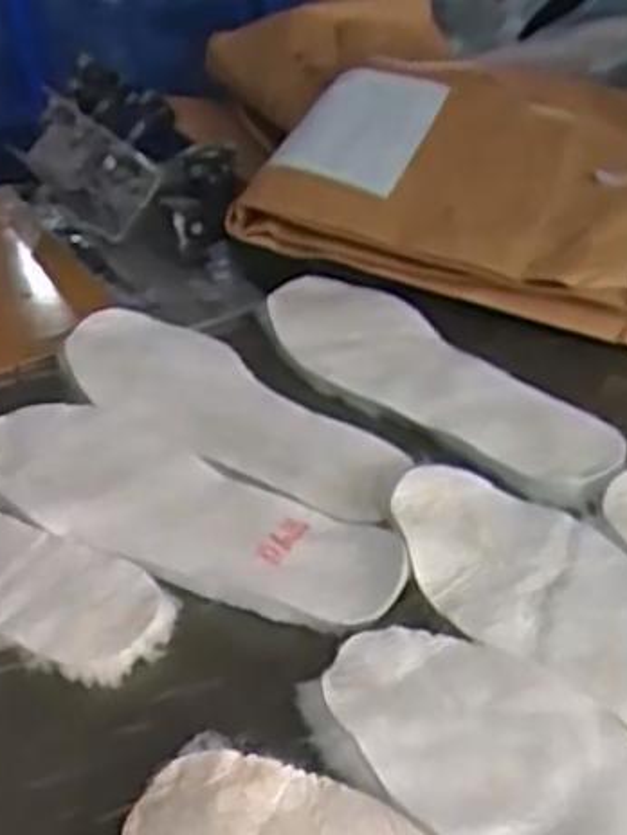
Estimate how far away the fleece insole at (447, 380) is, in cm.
60.6
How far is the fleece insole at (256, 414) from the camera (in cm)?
61.0
